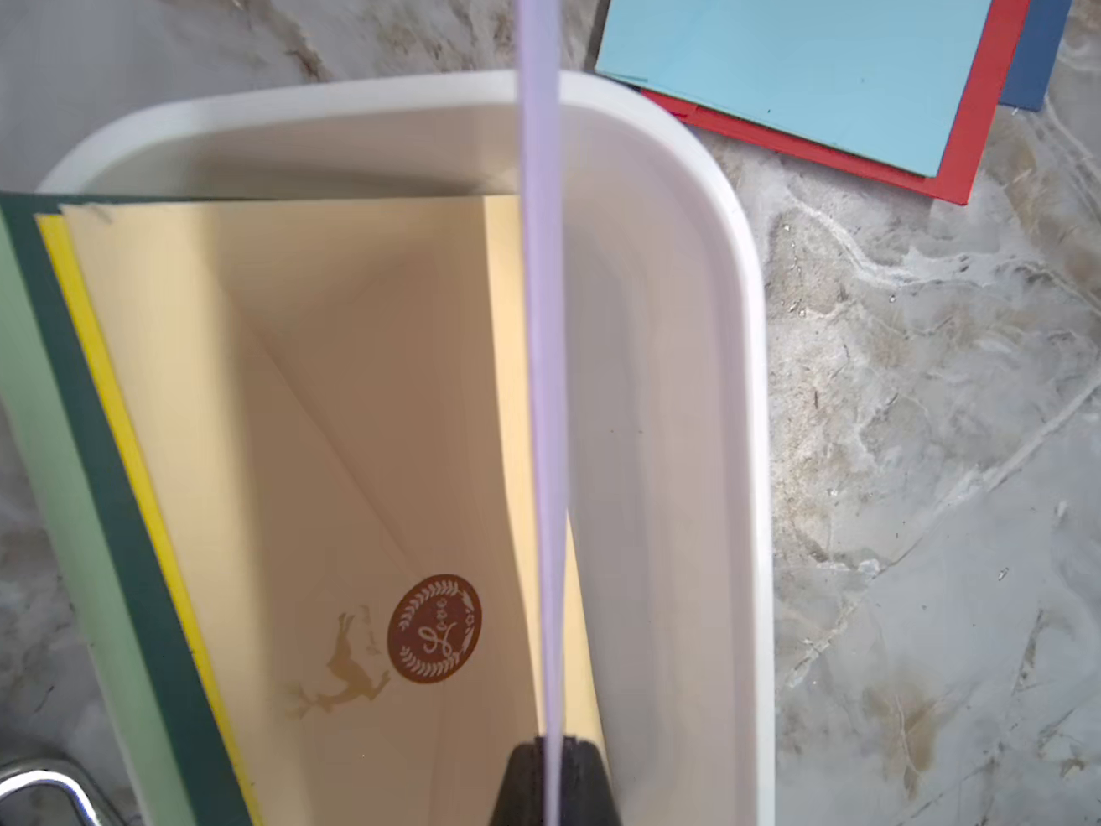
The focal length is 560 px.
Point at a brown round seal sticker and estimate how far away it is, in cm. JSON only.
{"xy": [435, 626], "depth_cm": 15.8}
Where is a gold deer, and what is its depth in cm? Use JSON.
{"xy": [357, 682], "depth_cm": 15.0}
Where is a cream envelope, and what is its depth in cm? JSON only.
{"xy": [307, 340], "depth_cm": 12.9}
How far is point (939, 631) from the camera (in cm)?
22.5
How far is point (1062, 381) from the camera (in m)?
0.206
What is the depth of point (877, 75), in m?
0.176
